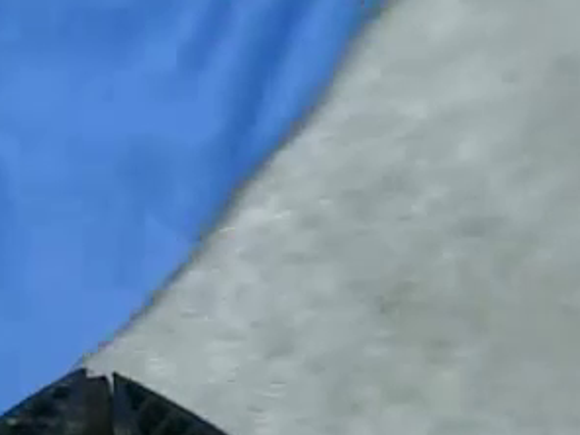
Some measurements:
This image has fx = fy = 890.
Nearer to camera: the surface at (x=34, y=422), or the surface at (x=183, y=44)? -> The surface at (x=34, y=422).
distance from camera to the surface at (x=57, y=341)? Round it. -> 23 cm.
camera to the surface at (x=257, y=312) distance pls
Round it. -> 24 cm.
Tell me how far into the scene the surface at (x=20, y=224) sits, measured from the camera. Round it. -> 22 cm.
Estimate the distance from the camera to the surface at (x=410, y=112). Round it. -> 24 cm.
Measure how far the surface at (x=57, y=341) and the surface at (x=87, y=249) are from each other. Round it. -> 3 cm.
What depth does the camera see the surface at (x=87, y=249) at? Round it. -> 22 cm.
